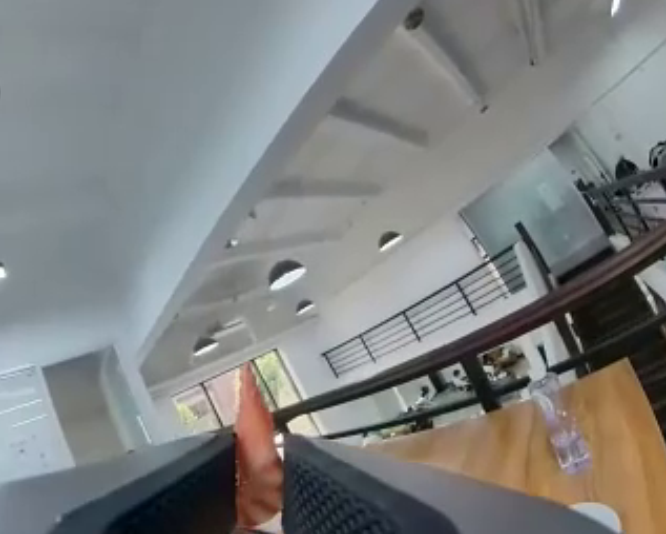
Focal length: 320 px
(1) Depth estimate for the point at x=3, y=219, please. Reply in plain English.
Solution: 1.89 metres or so.
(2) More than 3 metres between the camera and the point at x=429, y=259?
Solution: Yes.
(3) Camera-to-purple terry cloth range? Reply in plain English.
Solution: I can't see the purple terry cloth here.
